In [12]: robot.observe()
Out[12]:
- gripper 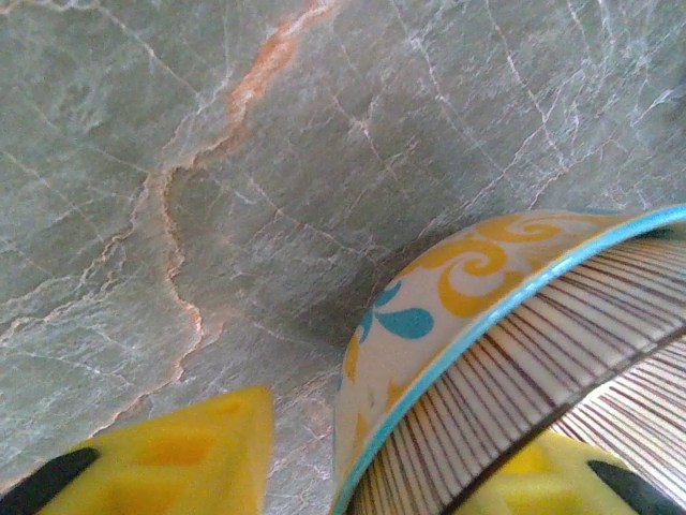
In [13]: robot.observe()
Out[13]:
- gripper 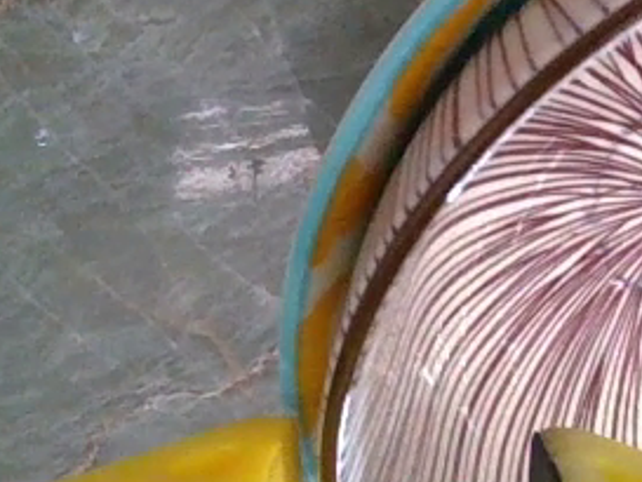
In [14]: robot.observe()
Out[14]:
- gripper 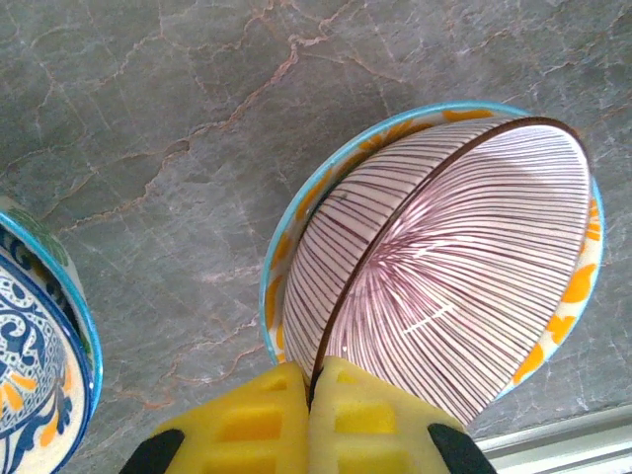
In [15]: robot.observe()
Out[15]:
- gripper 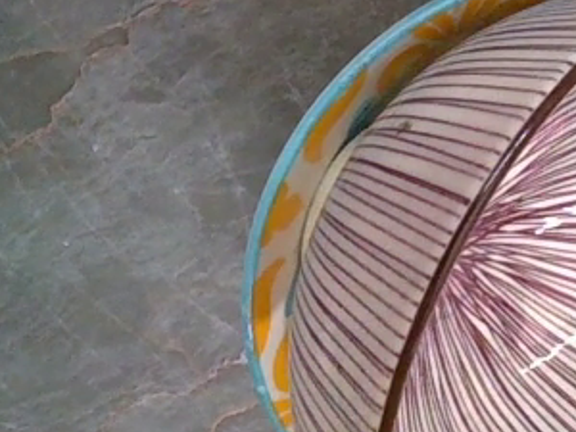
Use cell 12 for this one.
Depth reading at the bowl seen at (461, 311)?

6.9cm.

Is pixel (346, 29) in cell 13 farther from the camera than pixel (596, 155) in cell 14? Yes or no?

No.

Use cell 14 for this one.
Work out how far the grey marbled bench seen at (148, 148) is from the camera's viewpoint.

14.7cm.

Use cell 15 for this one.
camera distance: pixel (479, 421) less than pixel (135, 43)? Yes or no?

Yes.

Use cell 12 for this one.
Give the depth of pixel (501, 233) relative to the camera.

8.6cm.

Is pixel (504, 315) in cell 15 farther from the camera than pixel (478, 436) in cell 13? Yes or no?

Yes.

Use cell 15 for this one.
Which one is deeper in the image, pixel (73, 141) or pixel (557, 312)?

Pixel (73, 141).

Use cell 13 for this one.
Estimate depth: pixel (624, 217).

12.3cm.

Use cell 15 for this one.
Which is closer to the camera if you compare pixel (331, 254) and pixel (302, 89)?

Pixel (331, 254).

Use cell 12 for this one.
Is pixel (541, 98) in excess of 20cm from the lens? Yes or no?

No.

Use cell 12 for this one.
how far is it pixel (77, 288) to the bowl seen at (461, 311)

8.1cm.

